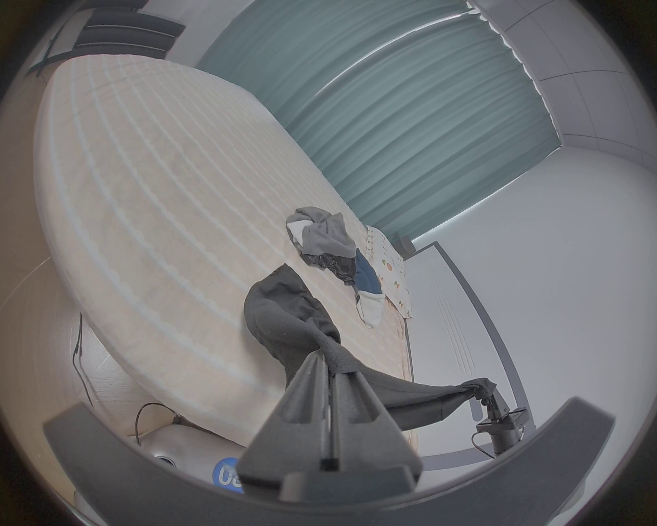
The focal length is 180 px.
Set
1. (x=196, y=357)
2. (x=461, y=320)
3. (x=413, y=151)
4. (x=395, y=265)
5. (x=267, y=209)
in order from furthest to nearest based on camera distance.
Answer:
(x=413, y=151)
(x=395, y=265)
(x=461, y=320)
(x=267, y=209)
(x=196, y=357)

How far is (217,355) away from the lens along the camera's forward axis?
0.230m

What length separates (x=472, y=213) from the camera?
1331 millimetres

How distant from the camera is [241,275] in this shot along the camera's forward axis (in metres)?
0.342

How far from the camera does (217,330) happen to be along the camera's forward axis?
0.251m

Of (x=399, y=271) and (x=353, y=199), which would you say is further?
(x=353, y=199)

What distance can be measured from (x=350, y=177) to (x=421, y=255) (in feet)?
3.121

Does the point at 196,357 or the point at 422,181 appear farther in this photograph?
the point at 422,181

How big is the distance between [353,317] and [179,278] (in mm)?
522

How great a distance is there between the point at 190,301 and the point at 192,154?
394 millimetres

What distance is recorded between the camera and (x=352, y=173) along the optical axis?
155.1cm

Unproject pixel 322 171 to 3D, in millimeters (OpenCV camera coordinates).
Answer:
(-51, -878, 1585)

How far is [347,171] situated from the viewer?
154.9cm

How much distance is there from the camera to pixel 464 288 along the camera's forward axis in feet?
2.789

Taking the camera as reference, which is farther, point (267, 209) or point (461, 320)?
point (461, 320)

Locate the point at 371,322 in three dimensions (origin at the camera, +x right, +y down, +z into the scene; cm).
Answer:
(16.3, 22.4, 63.4)

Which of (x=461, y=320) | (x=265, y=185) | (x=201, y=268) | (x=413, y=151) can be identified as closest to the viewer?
(x=201, y=268)

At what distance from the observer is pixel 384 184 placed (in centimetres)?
154.3

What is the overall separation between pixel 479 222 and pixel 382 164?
982 millimetres

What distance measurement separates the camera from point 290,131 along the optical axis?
1440mm

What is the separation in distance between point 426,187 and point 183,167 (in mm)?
1786

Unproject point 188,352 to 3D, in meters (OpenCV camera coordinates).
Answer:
(-0.201, 0.130, 0.198)

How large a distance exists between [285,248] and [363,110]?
60.71 inches
